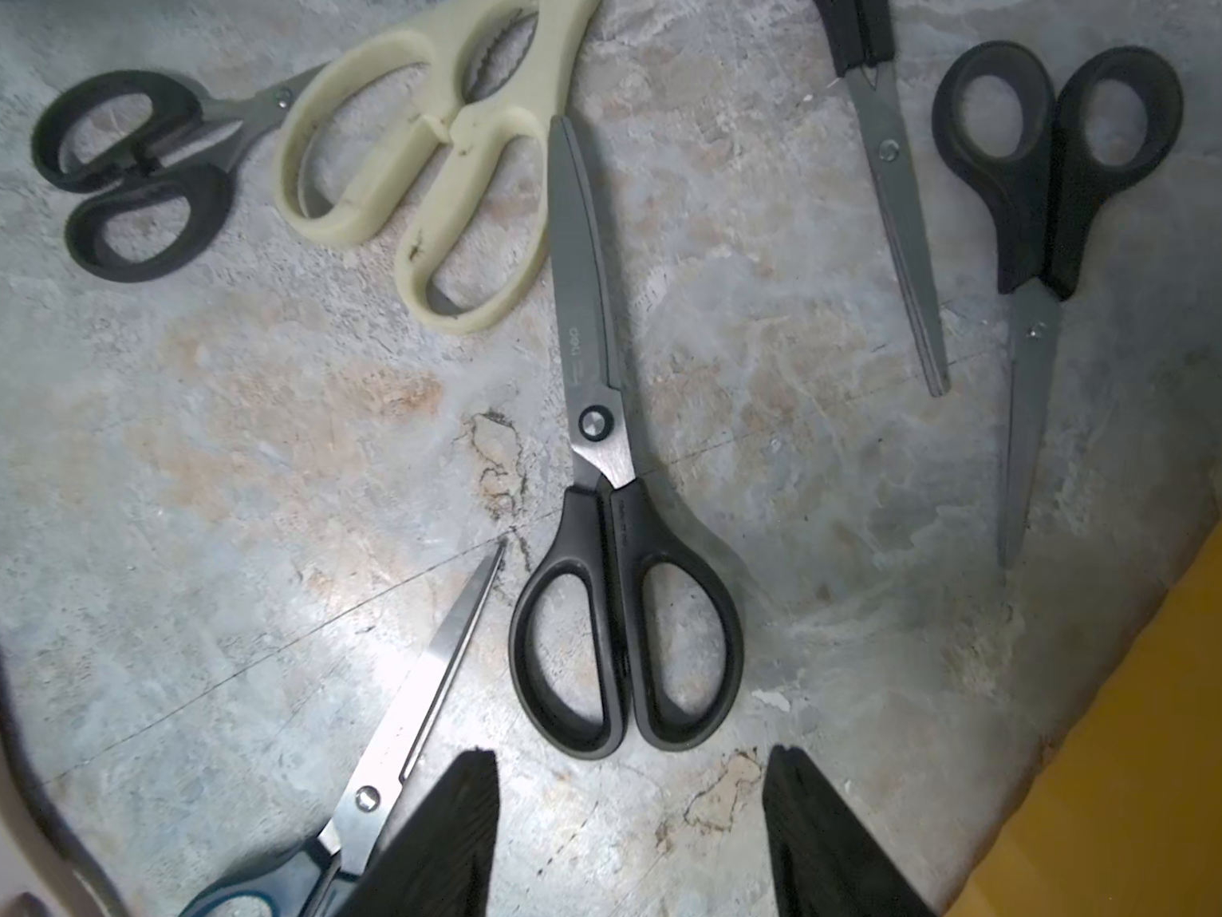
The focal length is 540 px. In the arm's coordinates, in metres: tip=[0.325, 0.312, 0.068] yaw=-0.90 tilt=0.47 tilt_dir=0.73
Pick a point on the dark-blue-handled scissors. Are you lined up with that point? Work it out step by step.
Dark-blue-handled scissors: at (1046, 187)
Spot straight below the gripper: (629, 660)
Gap right in the picture ≈ 0.119 m
Gap up in the picture ≈ 0.129 m
Picture right, in the arm's axes = (cos(yaw), sin(yaw)) = (cos(-0.90), sin(-0.90)) = (0.622, -0.783)
Picture up, in the arm's axes = (-sin(yaw), cos(yaw)) = (0.783, 0.622)
Move = gap right · picture right + gap up · picture up = 0.119 · (0.622, -0.783) + 0.129 · (0.783, 0.622) = (0.175, -0.013) m
Target = tip + move = (0.325, 0.312) + (0.175, -0.013) = (0.500, 0.299) m
Distance to move = √(0.175² + (-0.013)²) = 0.175 m
Lined up (within 0.02 m)? 0.175 ≥ 0.02, so no
